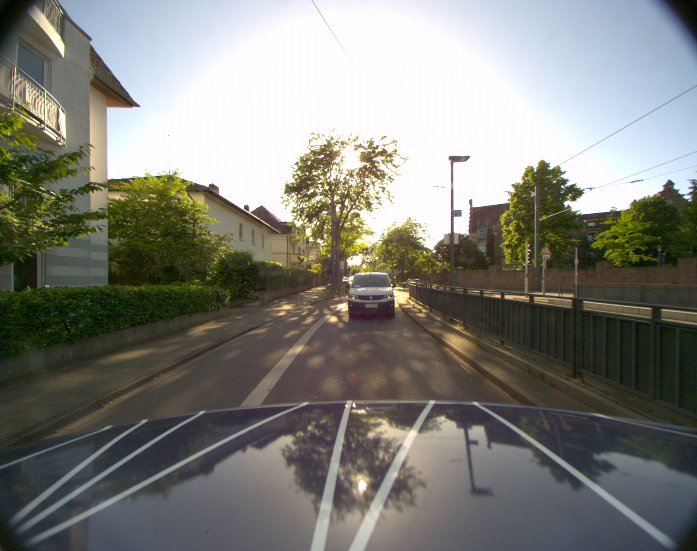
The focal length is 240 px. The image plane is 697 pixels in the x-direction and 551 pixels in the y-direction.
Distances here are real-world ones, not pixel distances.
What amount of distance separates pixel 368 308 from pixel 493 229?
55010 mm

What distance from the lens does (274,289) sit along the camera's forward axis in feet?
49.8

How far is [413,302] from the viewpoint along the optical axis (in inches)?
517

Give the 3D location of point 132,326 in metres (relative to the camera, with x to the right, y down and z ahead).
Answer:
(-4.68, 1.03, 5.28)

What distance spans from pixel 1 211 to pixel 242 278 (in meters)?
8.99

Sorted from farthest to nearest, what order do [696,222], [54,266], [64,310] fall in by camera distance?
[696,222], [54,266], [64,310]

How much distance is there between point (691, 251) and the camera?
17.2 m

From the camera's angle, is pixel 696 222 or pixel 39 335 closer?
pixel 39 335

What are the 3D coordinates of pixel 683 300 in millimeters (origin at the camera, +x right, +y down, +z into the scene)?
(13833, 922, 10132)

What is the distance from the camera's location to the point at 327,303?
632 inches

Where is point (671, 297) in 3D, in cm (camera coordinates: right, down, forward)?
(1376, 83, 1047)

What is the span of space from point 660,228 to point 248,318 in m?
84.2

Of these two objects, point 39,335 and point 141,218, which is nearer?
point 39,335

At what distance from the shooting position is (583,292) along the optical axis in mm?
13856

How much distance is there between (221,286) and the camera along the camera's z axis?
13496 millimetres

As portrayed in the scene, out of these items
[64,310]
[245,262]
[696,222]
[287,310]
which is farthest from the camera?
[696,222]

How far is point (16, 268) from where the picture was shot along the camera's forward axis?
4097 mm

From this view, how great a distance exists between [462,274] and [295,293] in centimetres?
2175

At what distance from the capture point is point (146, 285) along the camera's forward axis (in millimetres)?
13779

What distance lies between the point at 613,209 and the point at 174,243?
294 ft

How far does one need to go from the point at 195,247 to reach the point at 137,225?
3.07 meters

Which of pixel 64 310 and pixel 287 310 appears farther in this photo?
pixel 287 310

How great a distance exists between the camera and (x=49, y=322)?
3.83 m
